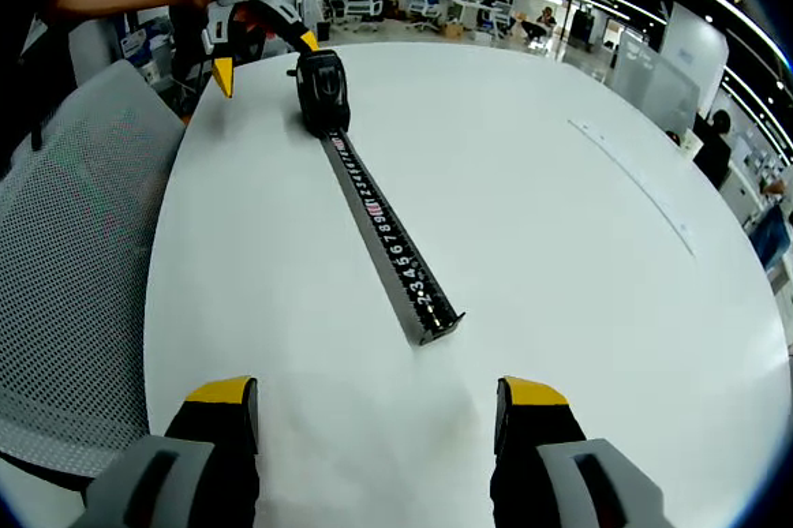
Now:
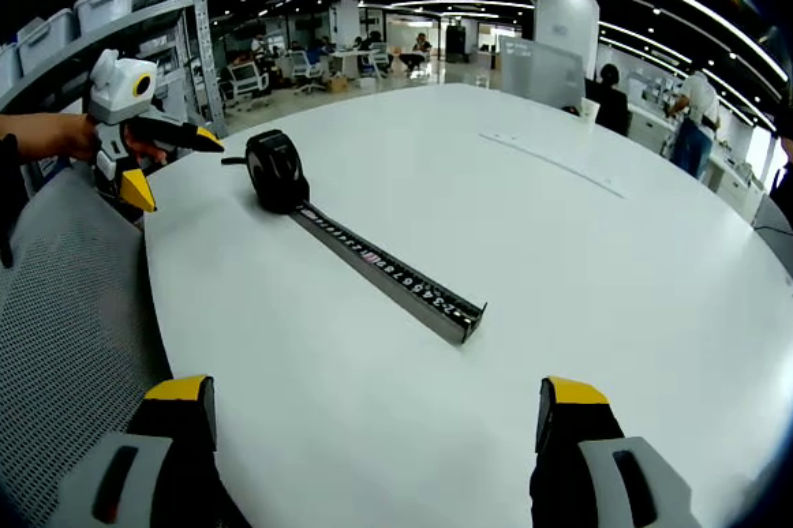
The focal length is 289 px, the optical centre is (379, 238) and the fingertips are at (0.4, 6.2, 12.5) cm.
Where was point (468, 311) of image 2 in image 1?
[443, 311]
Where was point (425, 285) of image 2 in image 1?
[412, 261]
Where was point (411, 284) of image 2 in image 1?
[398, 254]
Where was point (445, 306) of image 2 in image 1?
[421, 294]
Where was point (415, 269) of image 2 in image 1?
[410, 238]
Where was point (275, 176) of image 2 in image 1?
[314, 96]
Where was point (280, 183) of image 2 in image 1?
[318, 104]
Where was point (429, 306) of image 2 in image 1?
[403, 287]
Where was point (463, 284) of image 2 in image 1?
[454, 275]
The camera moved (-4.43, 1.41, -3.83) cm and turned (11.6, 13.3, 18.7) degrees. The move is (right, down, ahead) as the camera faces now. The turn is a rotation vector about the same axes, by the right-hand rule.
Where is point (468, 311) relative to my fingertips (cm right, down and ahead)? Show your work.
Match in image 1: (443, 311)
Lens distortion: small
With the camera's turn undone = (443, 311) rotated by (-11.6, -13.3, -18.7) degrees = (408, 358)
Shift in x = 408 - 468 = -60 px
Pixels from centre = 408 - 379 = 29 px
Depth = (focal length × move right - pixels from centre × move ahead) / shift = (289 × (-4.43) - 29 × (-3.83)) / (-60) = (-1280.27 - (-111.07)) / (-60) = -1169.2 / (-60) = 19.5 cm
Right of the camera ≈ 6.4 cm
Down from the camera ≈ 5.2 cm
From the fingertips = (right, down, depth) - fingertips = (6.4, 5.2, 19.5) - (0.4, 6.2, 12.5) = (6.0, -1.0, 7.0) cm
Is that point where the fingertips would close? no
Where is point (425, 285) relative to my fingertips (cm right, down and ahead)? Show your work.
Match in image 1: (412, 261)
Lens distortion: small
With the camera's turn undone = (412, 261) rotated by (-11.6, -13.3, -18.7) degrees = (361, 319)
Shift in x = 361 - 425 = -64 px
Pixels from centre = 361 - 379 = -18 px
Depth = (focal length × move right - pixels from centre × move ahead) / shift = (289 × (-4.43) - (-18) × (-3.83)) / (-64) = (-1280.27 - 68.94) / (-64) = -1349.21 / (-64) = 21.1 cm
Right of the camera = (x - centre x) × depth / focal length = (425 - 379) × 21.1 / 289 = 3.4 cm
Down from the camera = (y - centre y) × depth / focal length = (285 - 238) × 21.1 / 289 = 3.4 cm
From the fingertips = (right, down, depth) - fingertips = (3.4, 3.4, 21.1) - (0.4, 6.2, 12.5) = (3.0, -2.8, 8.6) cm
Is that point where the fingertips would close? no
